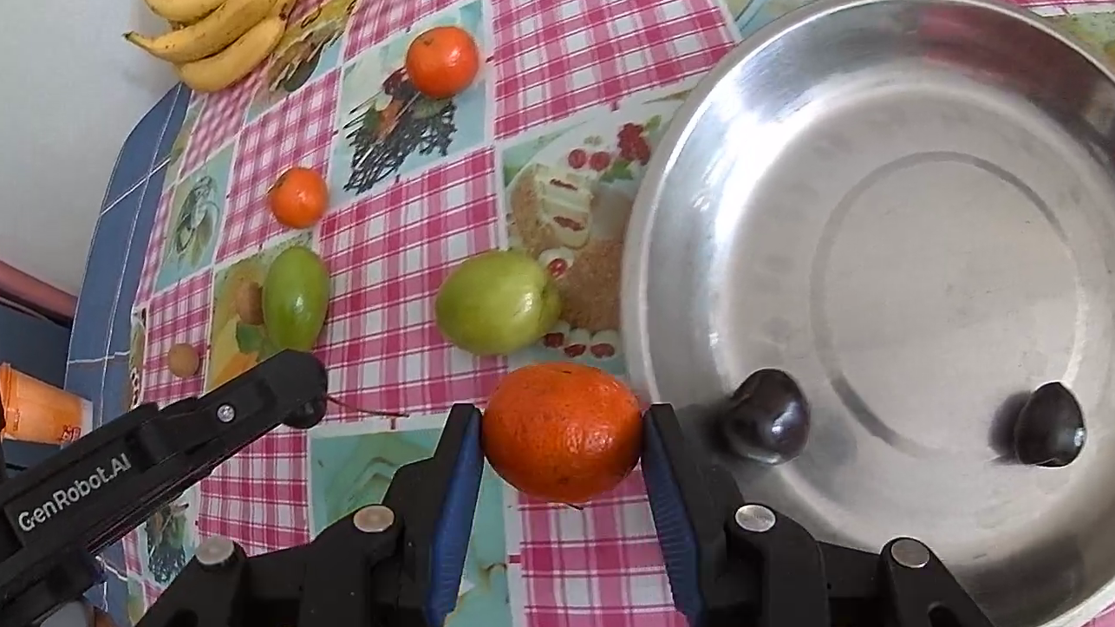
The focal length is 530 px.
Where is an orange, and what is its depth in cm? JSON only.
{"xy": [561, 428], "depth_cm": 10.9}
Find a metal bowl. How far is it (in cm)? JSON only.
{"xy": [908, 201], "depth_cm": 16.5}
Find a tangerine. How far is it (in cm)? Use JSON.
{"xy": [296, 198], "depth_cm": 27.6}
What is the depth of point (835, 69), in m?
0.178
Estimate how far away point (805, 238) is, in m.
0.178
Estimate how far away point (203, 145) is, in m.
0.424
